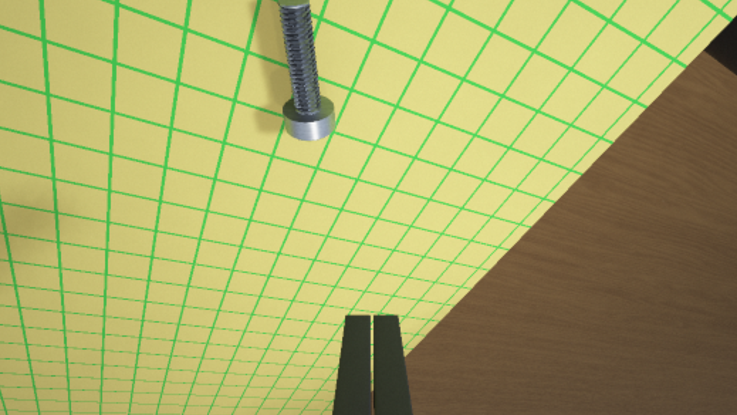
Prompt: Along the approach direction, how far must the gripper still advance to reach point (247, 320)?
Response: Estimated 5.5 inches.

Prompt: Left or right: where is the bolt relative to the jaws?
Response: Left for the bolt.

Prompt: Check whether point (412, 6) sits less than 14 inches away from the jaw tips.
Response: Yes

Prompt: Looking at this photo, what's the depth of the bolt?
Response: Roughly 7.4 inches.

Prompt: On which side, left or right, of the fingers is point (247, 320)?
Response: Going by the photo, left.

